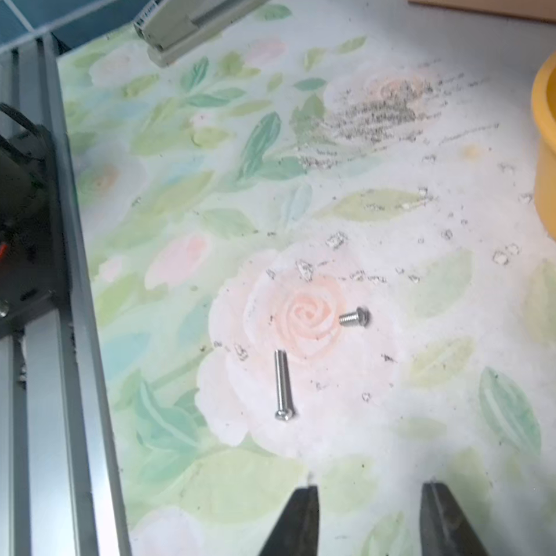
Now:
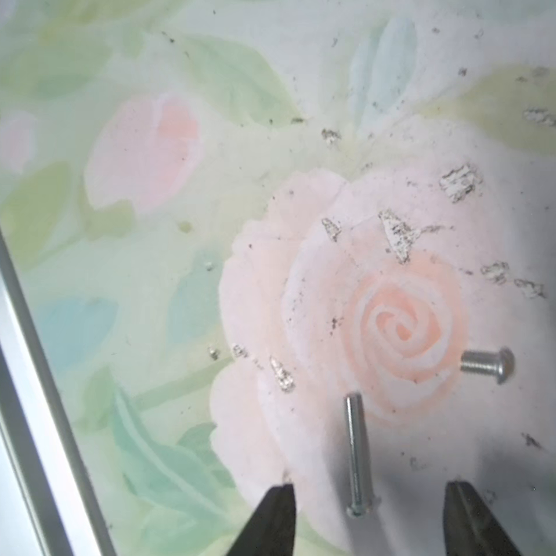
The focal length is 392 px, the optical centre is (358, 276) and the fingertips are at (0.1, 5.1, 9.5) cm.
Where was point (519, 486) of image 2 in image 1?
[384, 386]
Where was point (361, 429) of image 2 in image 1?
[285, 368]
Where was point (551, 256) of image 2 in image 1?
[386, 262]
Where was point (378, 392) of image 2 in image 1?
[296, 349]
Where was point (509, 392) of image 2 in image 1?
[372, 333]
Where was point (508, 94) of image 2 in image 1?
[356, 202]
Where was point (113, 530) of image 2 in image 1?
[122, 473]
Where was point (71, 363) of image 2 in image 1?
[118, 371]
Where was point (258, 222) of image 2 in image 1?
[232, 278]
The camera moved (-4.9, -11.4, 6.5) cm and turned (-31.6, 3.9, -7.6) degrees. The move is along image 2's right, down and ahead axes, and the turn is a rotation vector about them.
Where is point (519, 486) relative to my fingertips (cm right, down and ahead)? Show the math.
In image 1: (384, 386)
Lens distortion: small
With the camera's turn undone = (384, 386) rotated by (31.6, -3.9, 7.6) degrees = (357, 165)
Shift in y = 165 − 486 = -321 px
Pixels from centre = 165 − 276 = -111 px
Depth = (focal length × move down − pixels from centre × move ahead) ÷ shift = (392 × (-11.4) − (-111) × 6.5) ÷ (-321) = (-4468.8 − (-721.5)) ÷ (-321) = -3747.3 ÷ (-321) = 11.7 cm
Right of the camera ≈ 4.8 cm
Down from the camera ≈ 5.8 cm
From the fingertips = (right, down, depth) − fingertips = (4.8, 5.8, 11.7) − (0.1, 5.1, 9.5) = (4.7, 0.7, 2.2) cm
Between the fingers? no
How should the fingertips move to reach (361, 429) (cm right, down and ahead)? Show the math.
In image 1: (285, 368)
Lens distortion: small
With the camera's turn undone = (285, 368) rotated by (31.6, -3.9, 7.6) degrees = (256, 133)
Shift in y = 133 − 429 = -296 px
Pixels from centre = 133 − 276 = -143 px
Depth = (focal length × move down − pixels from centre × move ahead) ÷ shift = (392 × (-11.4) − (-143) × 6.5) ÷ (-296) = (-4468.8 − (-929.5)) ÷ (-296) = -3539.3 ÷ (-296) = 12.0 cm
Right of the camera ≈ 0.1 cm
Down from the camera ≈ 4.4 cm
From the fingertips = (right, down, depth) − fingertips = (0.1, 4.4, 12.0) − (0.1, 5.1, 9.5) = (0.0, -0.7, 2.5) cm
Between the fingers? no
